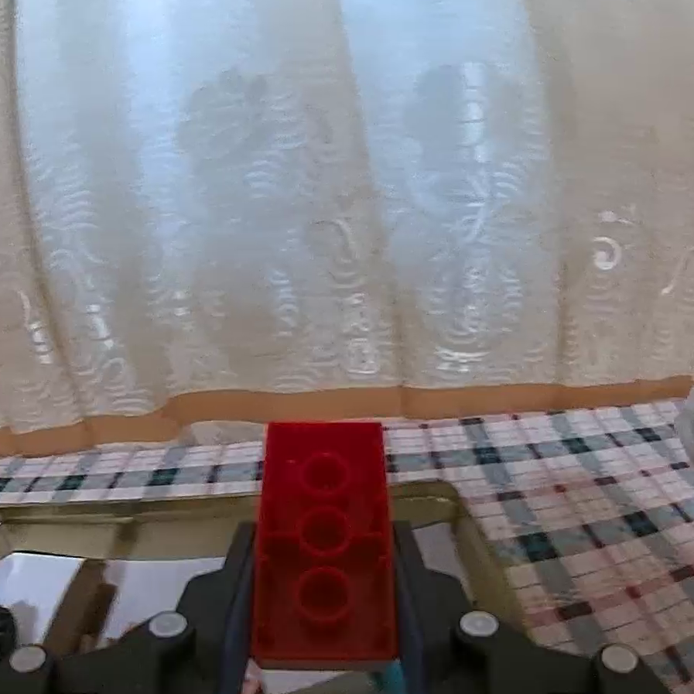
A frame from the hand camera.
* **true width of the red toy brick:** 1.2 in
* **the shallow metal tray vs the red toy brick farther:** The shallow metal tray
